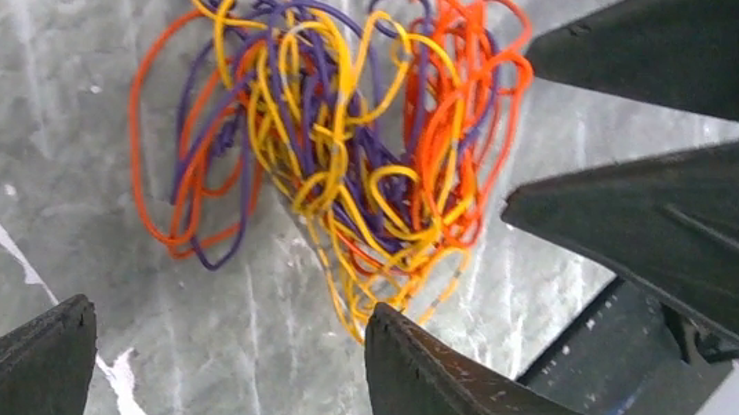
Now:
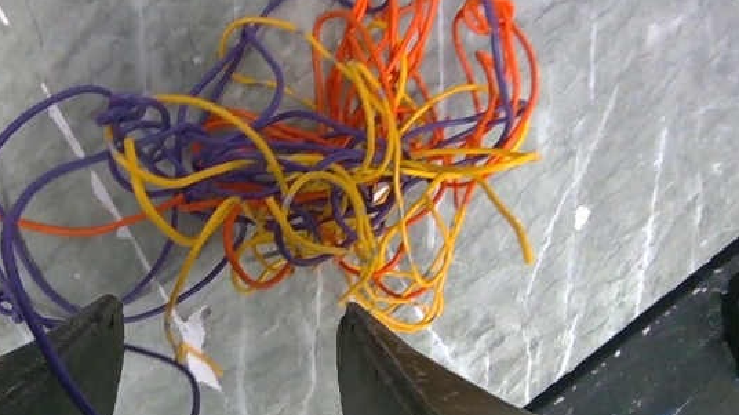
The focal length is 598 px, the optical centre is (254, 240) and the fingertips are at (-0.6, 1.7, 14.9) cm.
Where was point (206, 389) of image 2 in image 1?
out of view
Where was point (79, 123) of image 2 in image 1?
out of view
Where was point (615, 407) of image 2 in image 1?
[571, 403]
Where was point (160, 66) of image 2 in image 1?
[56, 99]
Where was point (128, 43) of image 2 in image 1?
[18, 76]
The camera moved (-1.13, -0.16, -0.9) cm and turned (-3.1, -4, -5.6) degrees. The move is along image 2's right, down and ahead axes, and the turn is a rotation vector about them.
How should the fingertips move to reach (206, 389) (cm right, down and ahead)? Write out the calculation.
In image 1: out of view, so can't triangulate
Depth ≈ 20.6 cm
Right of the camera = (x - centre x) * depth / focal length = (206 - 254) * 20.6 / 598 = -1.7 cm
Down from the camera = (y - centre y) * depth / focal length = (389 - 240) * 20.6 / 598 = 5.1 cm
From the fingertips = (right, down, depth) - fingertips = (-1.7, 5.1, 20.6) - (-0.6, 1.7, 14.9) = (-1.1, 3.4, 5.7) cm
Between the fingers? no
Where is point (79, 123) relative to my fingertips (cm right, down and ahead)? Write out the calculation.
In image 1: out of view, so can't triangulate
Depth ≈ 16.7 cm
Right of the camera = (x - centre x) * depth / focal length = (79 - 254) * 16.7 / 598 = -4.9 cm
Down from the camera = (y - centre y) * depth / focal length = (123 - 240) * 16.7 / 598 = -3.3 cm
From the fingertips = (right, down, depth) - fingertips = (-4.9, -3.3, 16.7) - (-0.6, 1.7, 14.9) = (-4.3, -5.0, 1.8) cm
Between the fingers? no
